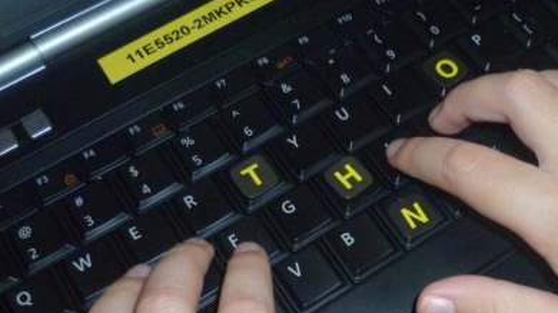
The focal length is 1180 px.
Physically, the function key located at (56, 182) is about 14 mm in length.
